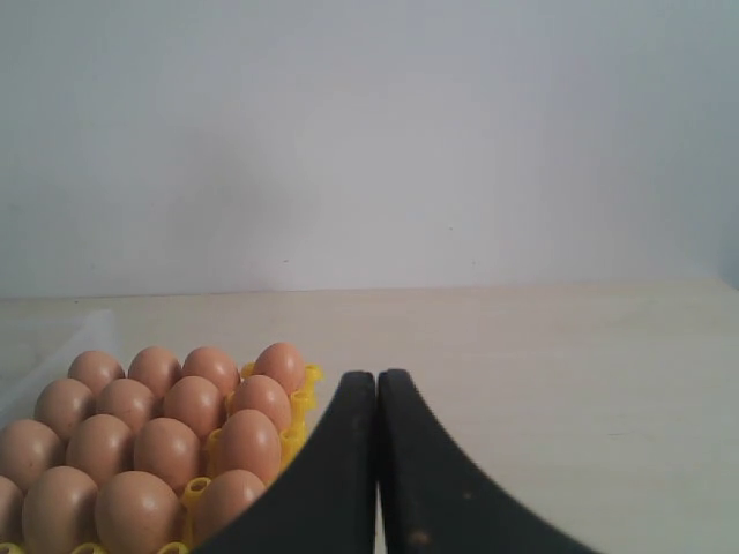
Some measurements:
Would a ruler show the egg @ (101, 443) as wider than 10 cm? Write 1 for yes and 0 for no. 0
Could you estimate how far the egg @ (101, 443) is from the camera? About 34.7 cm
